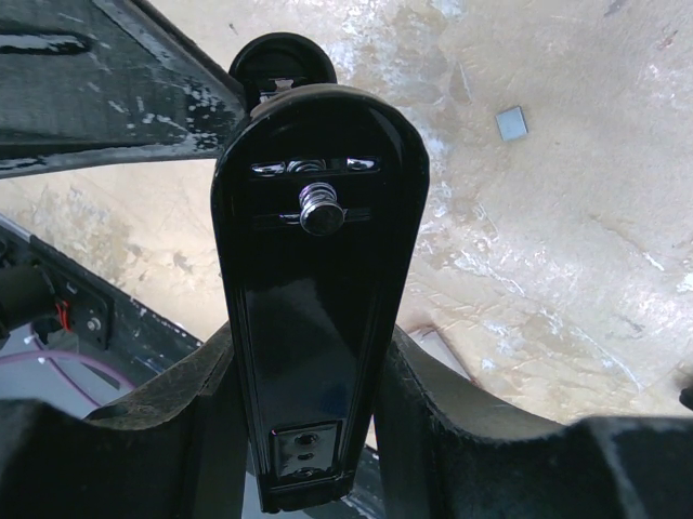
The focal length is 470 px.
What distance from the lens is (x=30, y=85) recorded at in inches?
3.39

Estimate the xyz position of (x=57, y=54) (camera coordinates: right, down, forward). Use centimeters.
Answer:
(-5.5, -3.9, 8.5)

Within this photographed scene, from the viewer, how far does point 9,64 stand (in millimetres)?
83

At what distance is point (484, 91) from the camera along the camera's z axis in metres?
0.257

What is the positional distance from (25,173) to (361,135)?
70 mm

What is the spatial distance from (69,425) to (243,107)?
0.081 m

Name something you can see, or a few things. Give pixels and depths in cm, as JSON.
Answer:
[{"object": "stapler", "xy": [315, 270], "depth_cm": 8.8}]

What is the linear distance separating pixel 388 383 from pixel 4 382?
28.90 inches

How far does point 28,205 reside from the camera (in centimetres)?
47.6

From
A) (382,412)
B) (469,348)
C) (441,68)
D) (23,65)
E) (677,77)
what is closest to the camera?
(23,65)

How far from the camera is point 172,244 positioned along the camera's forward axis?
1.313ft

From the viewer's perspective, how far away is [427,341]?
0.322m

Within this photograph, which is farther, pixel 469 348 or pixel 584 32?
pixel 469 348

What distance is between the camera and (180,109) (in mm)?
98

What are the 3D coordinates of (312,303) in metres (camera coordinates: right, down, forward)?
(-0.007, 0.009, 0.094)

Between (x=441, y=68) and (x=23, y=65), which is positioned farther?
(x=441, y=68)

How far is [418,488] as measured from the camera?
3.03 inches

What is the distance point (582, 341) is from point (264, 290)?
0.249 meters
